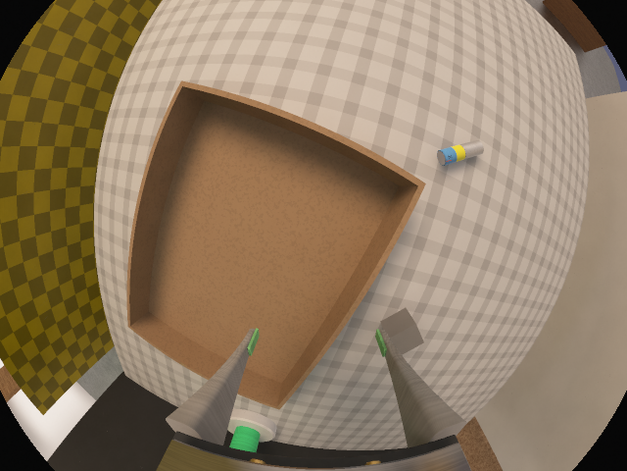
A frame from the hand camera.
how far away is the battery at x=459, y=152 from the camera in this shot
Measure in cm. Answer in JSON.
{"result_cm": 15.0}
how far away is the cube at x=403, y=331 from the camera in this shot
Measure in cm. Answer in JSON.
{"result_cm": 17.1}
how far away is the tray at x=257, y=237 from the camera in this shot
Measure in cm. Answer in JSON.
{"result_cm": 18.5}
